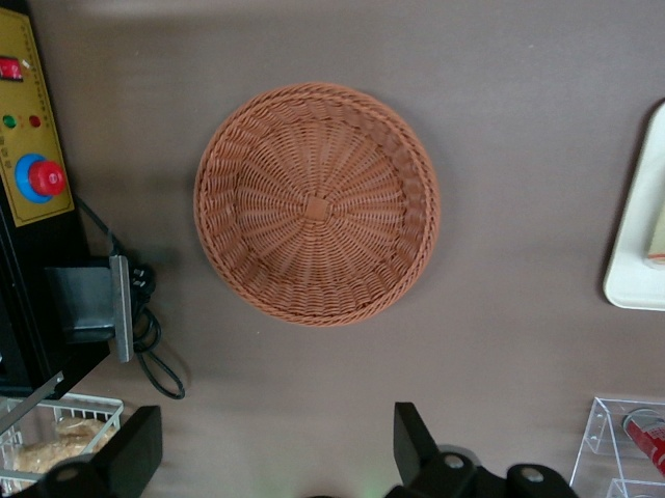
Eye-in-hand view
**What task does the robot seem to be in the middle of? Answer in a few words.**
Unclear, perhaps moving food items

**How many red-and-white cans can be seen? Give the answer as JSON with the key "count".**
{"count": 1}

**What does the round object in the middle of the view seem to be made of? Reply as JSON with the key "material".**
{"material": "wicker"}

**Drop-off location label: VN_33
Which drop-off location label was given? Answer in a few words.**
VN_33

**how far away is the tray @ (636, 271) from the camera in this shot
(Unit: millimeters)**
approximately 518 mm

